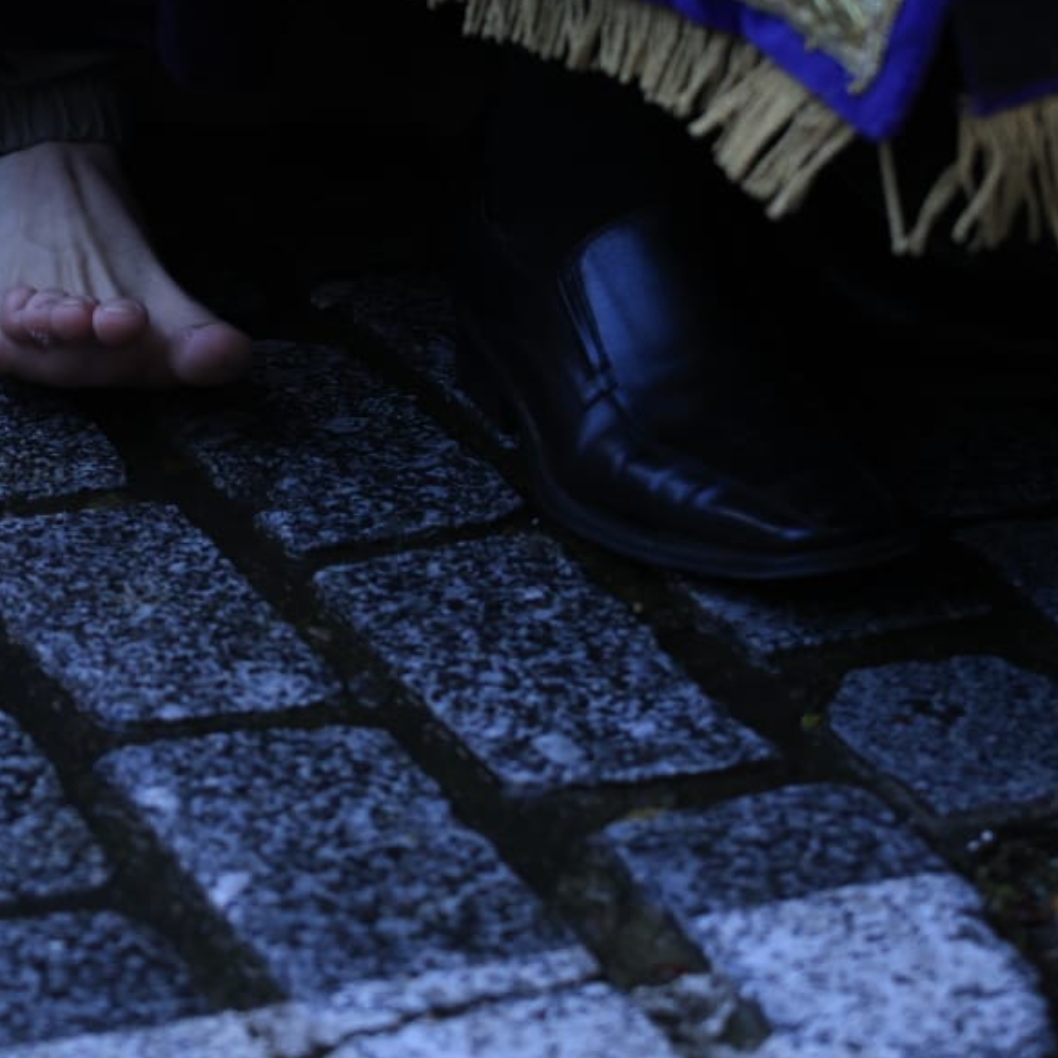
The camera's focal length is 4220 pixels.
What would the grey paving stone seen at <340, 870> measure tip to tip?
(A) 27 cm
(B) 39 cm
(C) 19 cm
(C) 19 cm
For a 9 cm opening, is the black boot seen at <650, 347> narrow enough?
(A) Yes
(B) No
(B) No
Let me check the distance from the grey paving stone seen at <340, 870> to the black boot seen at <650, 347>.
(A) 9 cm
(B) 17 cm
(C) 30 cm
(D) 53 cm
(C) 30 cm
